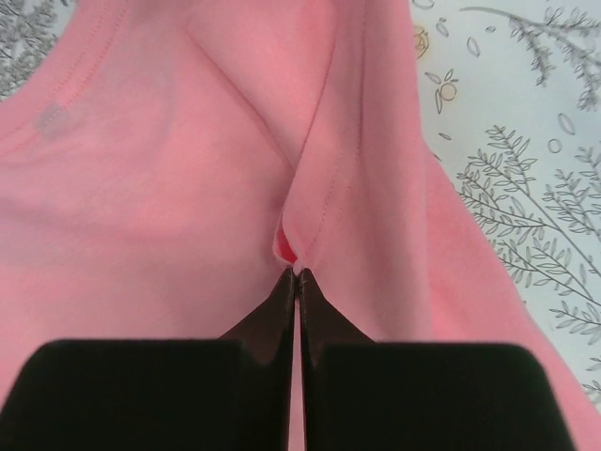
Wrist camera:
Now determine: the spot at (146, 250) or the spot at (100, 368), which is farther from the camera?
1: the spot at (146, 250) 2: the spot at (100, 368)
1
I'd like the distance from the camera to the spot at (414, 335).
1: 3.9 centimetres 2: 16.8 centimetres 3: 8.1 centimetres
2
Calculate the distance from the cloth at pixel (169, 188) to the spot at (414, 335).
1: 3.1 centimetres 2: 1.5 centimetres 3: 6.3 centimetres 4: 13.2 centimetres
4
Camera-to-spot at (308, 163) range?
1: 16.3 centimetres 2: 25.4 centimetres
1
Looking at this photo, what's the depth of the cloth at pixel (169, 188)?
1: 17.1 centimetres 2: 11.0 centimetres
1
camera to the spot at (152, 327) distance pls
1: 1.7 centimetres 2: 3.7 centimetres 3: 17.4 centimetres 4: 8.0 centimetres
3
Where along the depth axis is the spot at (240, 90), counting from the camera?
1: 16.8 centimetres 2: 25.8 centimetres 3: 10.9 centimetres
1
